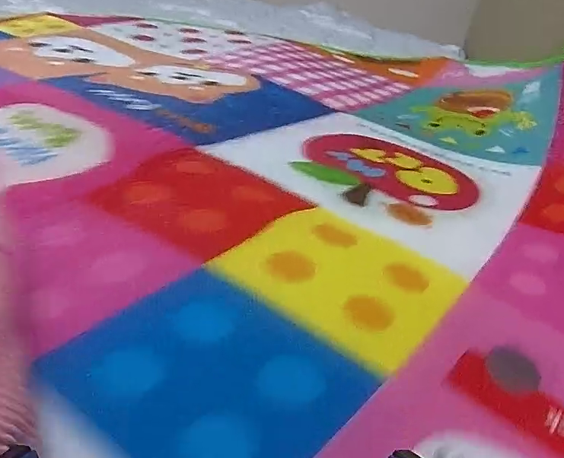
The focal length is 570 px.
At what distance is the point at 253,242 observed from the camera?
273 mm

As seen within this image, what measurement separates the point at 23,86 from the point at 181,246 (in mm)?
278

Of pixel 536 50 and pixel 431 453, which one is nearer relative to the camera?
pixel 431 453

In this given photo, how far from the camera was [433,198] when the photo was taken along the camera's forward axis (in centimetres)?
36.9

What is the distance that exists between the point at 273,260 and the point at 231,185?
3.00 inches

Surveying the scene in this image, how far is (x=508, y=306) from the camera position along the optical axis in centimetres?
26.9

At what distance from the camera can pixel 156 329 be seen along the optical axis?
0.685 ft

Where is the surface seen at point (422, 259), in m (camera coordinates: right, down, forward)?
(0.073, 0.014, 0.290)

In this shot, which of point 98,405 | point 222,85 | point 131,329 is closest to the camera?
point 98,405

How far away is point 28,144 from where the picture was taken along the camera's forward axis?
1.100ft

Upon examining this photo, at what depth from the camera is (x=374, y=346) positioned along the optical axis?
8.76 inches

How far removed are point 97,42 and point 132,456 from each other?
0.57 metres

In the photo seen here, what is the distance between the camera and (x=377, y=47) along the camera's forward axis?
880 mm

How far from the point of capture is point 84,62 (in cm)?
53.8

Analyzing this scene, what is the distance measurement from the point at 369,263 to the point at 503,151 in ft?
0.83

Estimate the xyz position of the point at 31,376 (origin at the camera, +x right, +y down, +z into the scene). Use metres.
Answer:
(-0.086, 0.049, 0.177)

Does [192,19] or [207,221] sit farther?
[192,19]

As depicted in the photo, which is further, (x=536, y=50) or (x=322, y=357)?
(x=536, y=50)

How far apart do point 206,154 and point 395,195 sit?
12.2 centimetres

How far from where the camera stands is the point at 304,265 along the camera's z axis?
0.26 metres

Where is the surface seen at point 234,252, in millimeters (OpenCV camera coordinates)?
(-22, 11, 264)

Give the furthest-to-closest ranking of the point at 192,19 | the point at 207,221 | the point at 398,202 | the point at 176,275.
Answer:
1. the point at 192,19
2. the point at 398,202
3. the point at 207,221
4. the point at 176,275

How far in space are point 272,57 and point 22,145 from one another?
1.211ft
